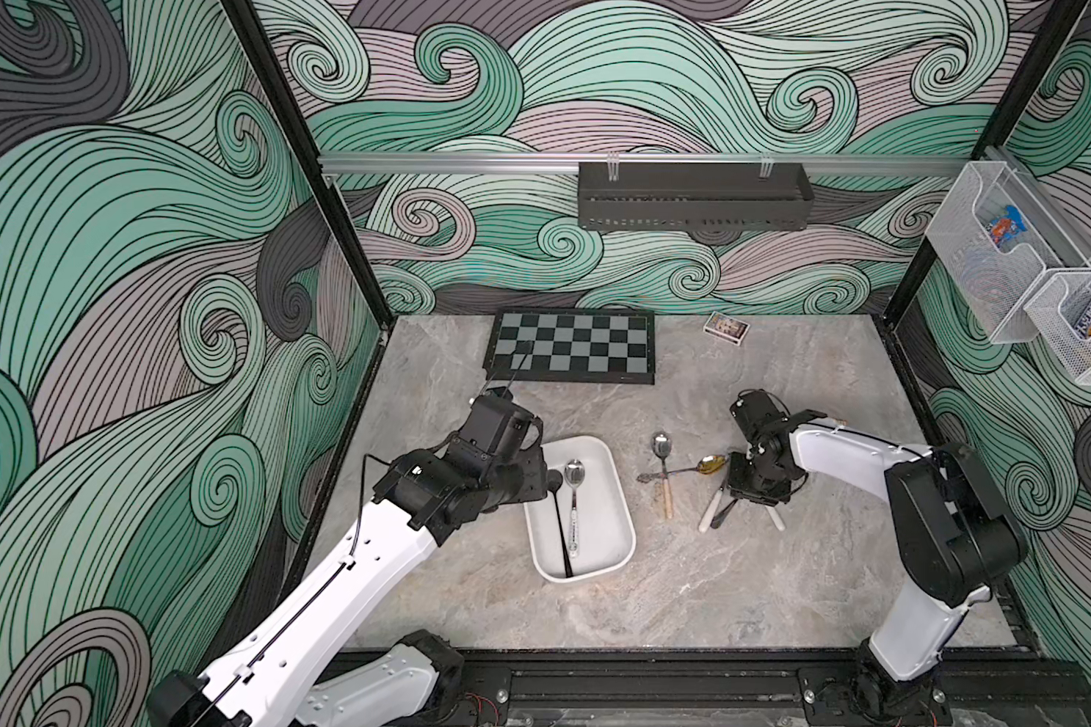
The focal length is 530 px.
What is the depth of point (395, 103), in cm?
90.0
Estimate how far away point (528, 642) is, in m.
0.802
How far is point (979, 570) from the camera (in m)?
0.482
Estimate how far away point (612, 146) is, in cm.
96.9
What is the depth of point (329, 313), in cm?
104.6
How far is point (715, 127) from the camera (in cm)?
94.1
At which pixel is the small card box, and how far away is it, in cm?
(733, 330), 119.9 cm
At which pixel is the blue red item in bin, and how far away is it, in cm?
(1004, 229), 85.1 cm
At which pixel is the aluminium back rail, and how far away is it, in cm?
(646, 159), 95.4 cm
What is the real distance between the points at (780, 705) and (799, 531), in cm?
26.4
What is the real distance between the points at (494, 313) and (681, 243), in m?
0.443
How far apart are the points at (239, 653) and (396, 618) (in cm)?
45.3
